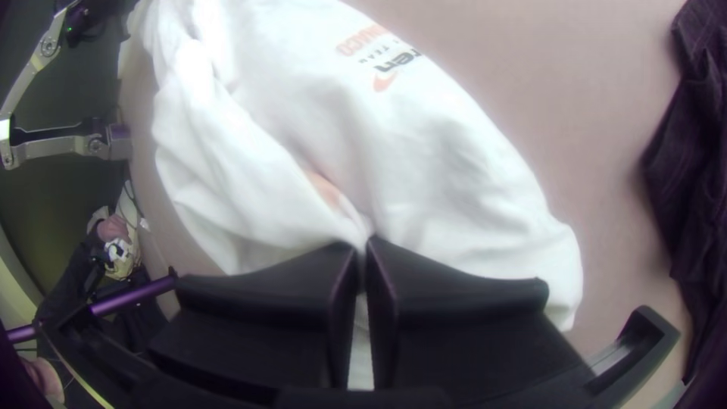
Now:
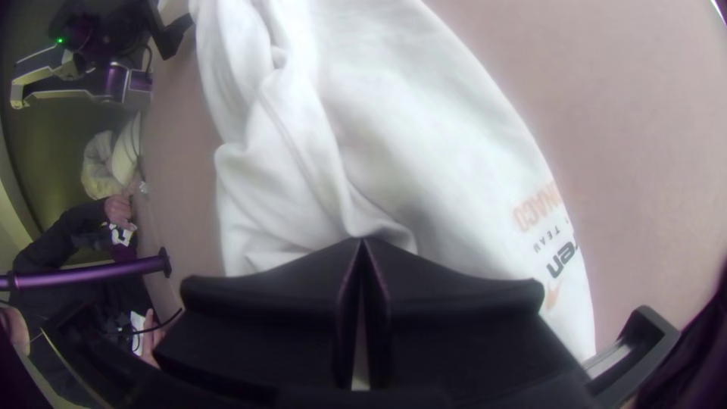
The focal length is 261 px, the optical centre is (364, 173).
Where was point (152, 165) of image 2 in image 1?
[146, 198]
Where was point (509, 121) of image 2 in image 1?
[342, 11]
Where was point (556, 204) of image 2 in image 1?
[395, 40]
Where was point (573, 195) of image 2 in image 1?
[413, 33]
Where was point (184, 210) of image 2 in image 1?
[176, 214]
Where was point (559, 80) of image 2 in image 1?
out of view
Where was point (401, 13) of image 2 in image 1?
out of view
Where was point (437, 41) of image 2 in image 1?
out of view
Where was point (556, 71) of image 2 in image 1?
out of view
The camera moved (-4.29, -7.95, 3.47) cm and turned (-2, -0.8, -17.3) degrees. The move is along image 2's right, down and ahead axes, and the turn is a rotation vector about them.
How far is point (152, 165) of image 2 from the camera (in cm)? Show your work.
Match in image 1: (146, 198)
Lens distortion: too large to triangulate
Estimated depth ≈ 35.0 cm
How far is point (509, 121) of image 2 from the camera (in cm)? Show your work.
Match in image 1: (342, 11)
Lens distortion: too large to triangulate
Estimated depth ≈ 9.7 cm
